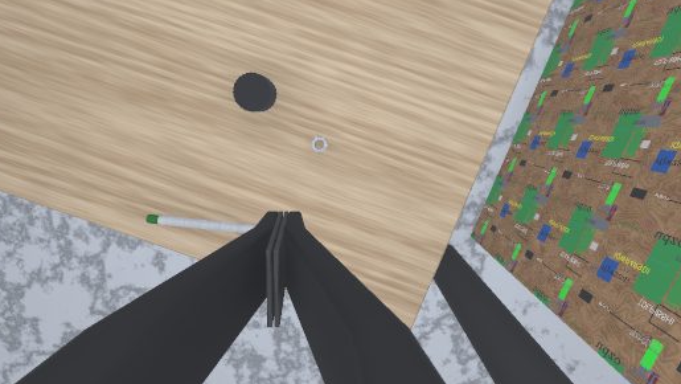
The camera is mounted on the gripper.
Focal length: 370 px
Determine the left-right offset of the pen from the fingertips. Measure in centimeters.

left: 9.1 cm

Looking at the image, how far left or right of the fingertips is the cap, in centimeters?

left: 3.4 cm

In the image from the wrist camera, what shift lines the gripper up on the nut, in centimeters?

right: 1.5 cm, up: 2.2 cm

Determine how far the end effector tips are from the spot at pixel [82, 200]. Measure in centimeters.

29.3 cm

What is the two-direction offset between the gripper axis and the spot at pixel [307, 62], in centimeters?

right: 0.8 cm, up: 9.4 cm

Point the gripper at the cap: going by the camera picture, up or down?

up

